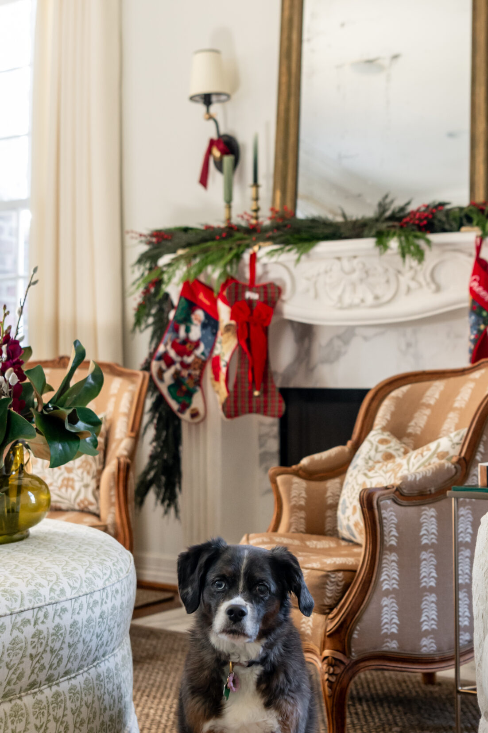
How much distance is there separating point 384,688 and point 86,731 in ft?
4.99

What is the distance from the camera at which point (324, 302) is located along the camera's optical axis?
3.76m

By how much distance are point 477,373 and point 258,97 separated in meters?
1.96

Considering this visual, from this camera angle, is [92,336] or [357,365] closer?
[357,365]

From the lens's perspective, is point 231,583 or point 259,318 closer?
point 231,583

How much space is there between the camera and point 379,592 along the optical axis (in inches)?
91.2

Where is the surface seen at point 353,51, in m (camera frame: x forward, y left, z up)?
(3.94, -0.47, 1.34)

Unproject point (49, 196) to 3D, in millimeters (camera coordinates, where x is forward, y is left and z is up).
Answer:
(4862, 1015, 888)

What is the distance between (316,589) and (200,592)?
792 mm

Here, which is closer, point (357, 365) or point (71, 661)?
point (71, 661)

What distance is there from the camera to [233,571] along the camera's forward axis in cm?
156

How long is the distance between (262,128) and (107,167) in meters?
0.90

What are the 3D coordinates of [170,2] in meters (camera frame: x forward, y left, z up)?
(4.61, 0.36, 1.80)

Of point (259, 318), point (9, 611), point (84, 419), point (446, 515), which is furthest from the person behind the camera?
point (259, 318)

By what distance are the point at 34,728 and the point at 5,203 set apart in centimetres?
437

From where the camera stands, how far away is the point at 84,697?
1.63 m

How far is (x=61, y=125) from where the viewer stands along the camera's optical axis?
4.86 m

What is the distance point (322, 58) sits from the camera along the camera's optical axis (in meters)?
4.02

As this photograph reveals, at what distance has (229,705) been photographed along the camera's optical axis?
5.03 feet

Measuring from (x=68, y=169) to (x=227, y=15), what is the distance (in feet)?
3.71

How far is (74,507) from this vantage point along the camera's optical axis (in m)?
3.67

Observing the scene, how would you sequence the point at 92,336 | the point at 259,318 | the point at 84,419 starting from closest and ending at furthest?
the point at 84,419 → the point at 259,318 → the point at 92,336

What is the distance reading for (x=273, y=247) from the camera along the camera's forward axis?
3.84 m
